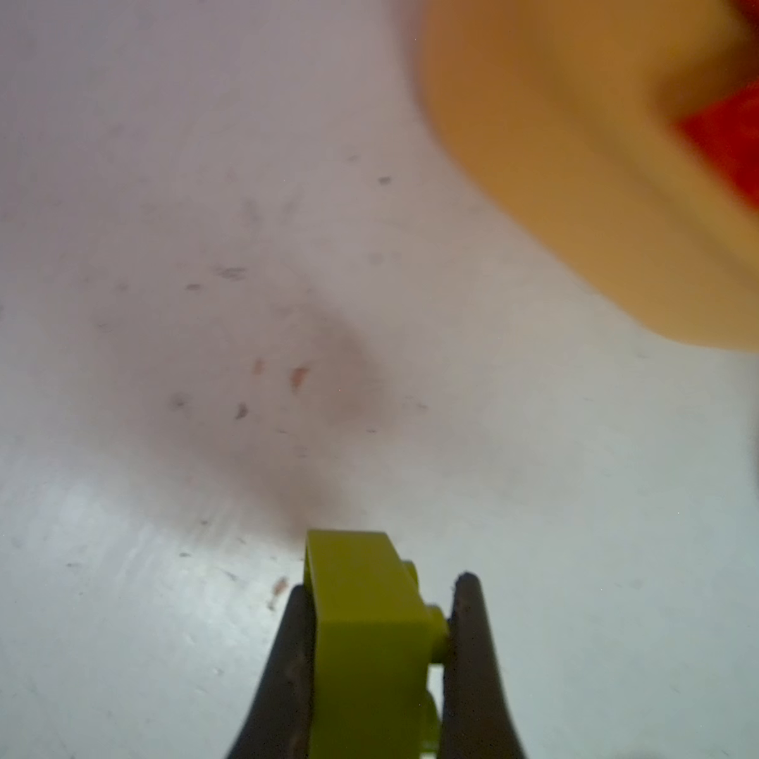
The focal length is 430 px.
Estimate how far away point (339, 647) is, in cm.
7.3
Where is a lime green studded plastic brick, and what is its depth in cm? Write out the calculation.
Location: (381, 636)
Opposite edges: (315, 644), (446, 644)
Apparent span = 446 - 315 = 131 px
Actual span ~ 2.3 cm
Depth = focal length * actual span / apparent span = 430 * 2.3 / 131 = 7.5 cm
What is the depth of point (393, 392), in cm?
13.3
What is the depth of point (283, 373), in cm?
12.8
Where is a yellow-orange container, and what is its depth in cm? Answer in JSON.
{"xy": [567, 178], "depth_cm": 9.1}
